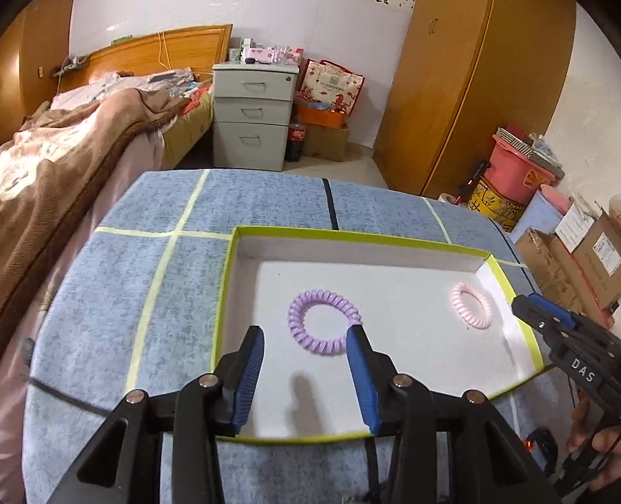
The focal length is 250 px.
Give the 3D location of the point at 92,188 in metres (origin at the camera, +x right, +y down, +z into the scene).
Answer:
(-0.452, -0.142, 0.370)

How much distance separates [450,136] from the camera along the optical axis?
2.741 feet

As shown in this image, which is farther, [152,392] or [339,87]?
[339,87]

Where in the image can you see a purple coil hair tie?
(323, 328)

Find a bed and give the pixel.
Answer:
(61, 157)

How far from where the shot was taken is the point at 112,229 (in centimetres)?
20.3

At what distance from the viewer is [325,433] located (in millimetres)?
126

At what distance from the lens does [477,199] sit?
3.040 feet

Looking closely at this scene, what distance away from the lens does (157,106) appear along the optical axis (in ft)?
2.64

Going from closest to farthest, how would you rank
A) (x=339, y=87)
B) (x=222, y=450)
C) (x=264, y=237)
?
(x=222, y=450), (x=264, y=237), (x=339, y=87)

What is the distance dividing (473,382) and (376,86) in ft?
5.69

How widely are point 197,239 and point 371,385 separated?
198 mm

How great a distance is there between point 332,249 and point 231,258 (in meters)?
0.09

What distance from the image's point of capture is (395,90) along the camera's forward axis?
1298mm

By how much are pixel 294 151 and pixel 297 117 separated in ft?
0.69

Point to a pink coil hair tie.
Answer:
[472,305]

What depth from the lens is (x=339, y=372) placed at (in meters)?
0.16

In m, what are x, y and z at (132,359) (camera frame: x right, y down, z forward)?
(-0.121, 0.071, 0.129)

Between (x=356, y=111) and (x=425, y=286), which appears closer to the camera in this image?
(x=425, y=286)

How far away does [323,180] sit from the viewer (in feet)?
1.08
